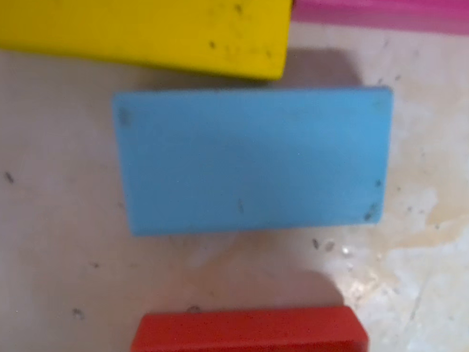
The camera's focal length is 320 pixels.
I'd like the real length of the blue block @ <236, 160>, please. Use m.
0.057

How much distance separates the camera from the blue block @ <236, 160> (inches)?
2.7

